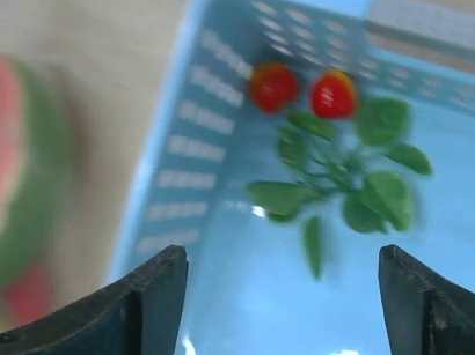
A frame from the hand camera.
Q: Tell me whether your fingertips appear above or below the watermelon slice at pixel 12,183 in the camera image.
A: The fingertips appear below the watermelon slice at pixel 12,183 in the camera image.
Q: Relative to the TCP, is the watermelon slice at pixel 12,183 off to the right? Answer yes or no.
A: no
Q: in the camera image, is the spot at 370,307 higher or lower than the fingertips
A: In the camera image, the spot at 370,307 appears lower than the fingertips.
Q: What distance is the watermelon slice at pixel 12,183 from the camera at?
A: I'd estimate 21.3 cm.
